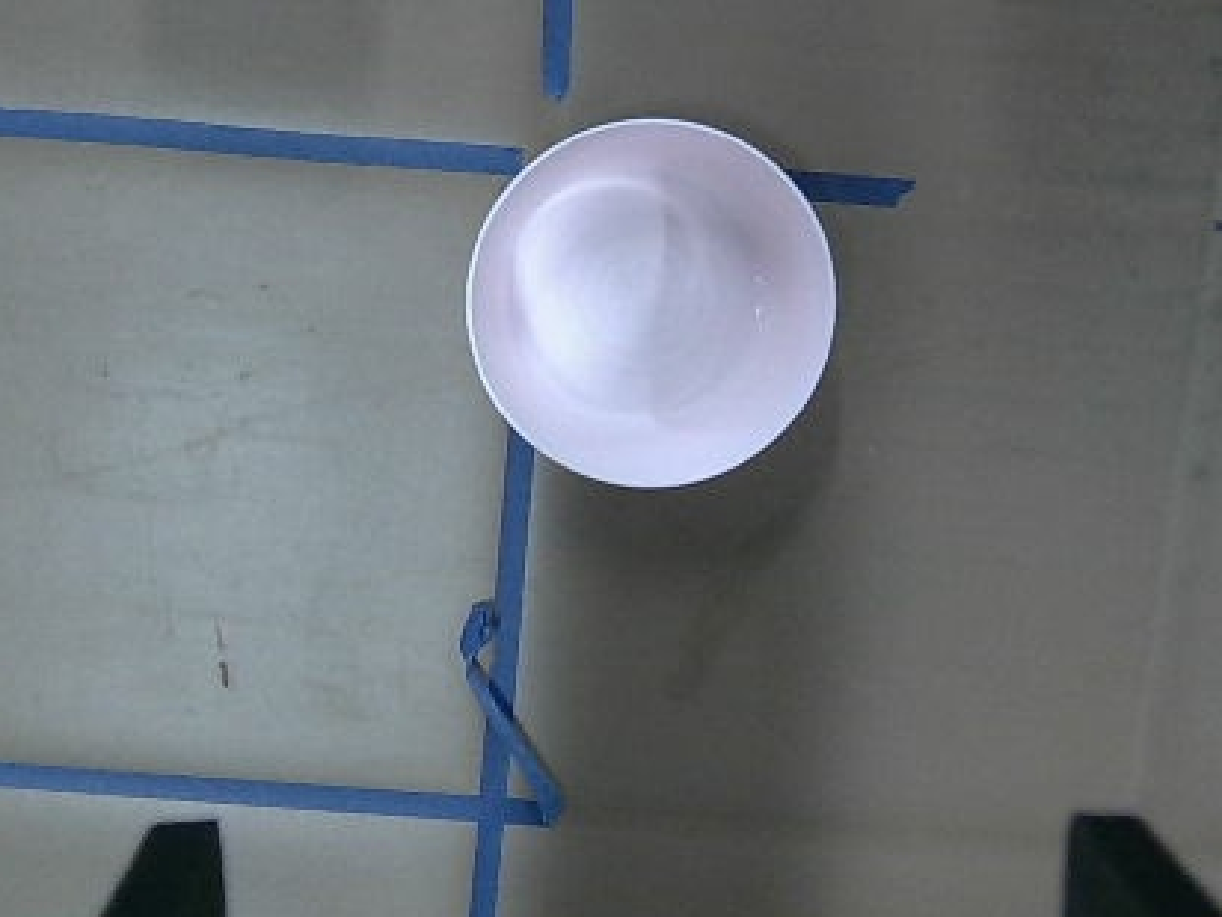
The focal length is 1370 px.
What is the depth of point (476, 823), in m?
0.509
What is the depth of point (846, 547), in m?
0.497
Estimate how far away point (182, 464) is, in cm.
49.2
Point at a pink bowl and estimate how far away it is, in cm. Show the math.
Pixel: (648, 304)
Opposite edges: (467, 304), (837, 304)
Span in pixels = 837 - 467 = 370 px
True span ≈ 12.0 cm
Depth = focal length × true span / span in pixels = 1370 × 12.0 / 370 = 44.4 cm
